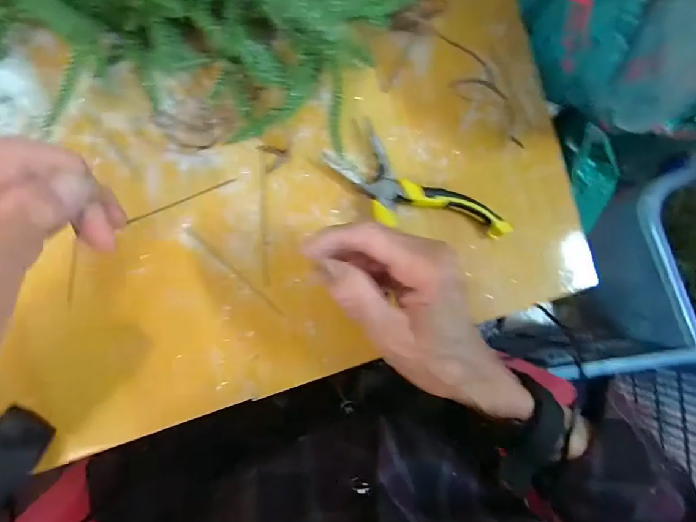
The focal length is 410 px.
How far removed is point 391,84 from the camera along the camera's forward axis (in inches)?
12.61

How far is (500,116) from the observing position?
0.336 meters

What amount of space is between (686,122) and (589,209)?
16.2cm

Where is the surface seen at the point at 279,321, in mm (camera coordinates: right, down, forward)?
(-51, 45, 304)

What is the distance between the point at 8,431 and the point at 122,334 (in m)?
0.093

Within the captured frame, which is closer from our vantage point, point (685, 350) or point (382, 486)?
point (382, 486)

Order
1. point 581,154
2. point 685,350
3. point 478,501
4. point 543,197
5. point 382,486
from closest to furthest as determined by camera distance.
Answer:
point 382,486, point 478,501, point 543,197, point 581,154, point 685,350

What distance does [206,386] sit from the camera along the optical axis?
0.960ft

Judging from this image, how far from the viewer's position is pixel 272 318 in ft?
0.996

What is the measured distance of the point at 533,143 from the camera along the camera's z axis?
0.338 metres

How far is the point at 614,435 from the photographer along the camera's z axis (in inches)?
11.22

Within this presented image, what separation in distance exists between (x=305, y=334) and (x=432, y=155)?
171mm

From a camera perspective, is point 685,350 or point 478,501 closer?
point 478,501

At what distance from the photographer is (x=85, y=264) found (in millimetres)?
280

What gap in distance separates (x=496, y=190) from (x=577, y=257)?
3.60 inches

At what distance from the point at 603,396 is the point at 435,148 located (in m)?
0.225

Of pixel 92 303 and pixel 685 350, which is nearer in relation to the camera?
pixel 92 303

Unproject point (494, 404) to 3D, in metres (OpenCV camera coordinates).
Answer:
(0.085, 0.083, 0.240)

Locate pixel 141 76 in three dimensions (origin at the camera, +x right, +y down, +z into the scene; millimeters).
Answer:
(-140, -125, 279)

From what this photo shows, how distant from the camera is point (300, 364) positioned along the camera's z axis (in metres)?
0.304

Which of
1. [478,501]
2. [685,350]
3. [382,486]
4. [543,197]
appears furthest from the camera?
[685,350]

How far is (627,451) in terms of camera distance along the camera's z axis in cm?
28.2

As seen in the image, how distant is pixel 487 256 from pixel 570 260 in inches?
2.98
